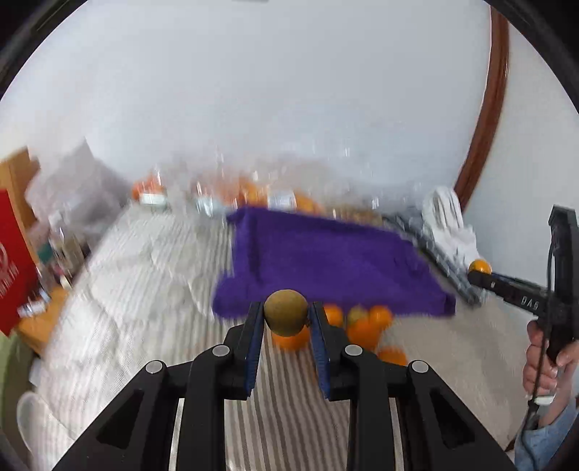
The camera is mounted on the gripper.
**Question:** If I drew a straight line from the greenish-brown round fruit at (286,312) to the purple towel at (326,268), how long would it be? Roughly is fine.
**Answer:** 0.24 m.

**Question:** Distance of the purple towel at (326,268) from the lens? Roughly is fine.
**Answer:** 0.34 m.

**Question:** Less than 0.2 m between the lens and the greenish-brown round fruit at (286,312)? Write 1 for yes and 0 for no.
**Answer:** 1

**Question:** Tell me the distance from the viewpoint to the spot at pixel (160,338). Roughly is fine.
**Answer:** 0.19 m.

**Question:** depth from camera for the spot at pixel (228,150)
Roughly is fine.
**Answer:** 0.46 m.

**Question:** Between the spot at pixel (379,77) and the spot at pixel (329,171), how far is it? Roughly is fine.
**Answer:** 0.29 m.

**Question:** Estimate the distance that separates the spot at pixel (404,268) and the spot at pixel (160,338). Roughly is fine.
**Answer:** 0.42 m.

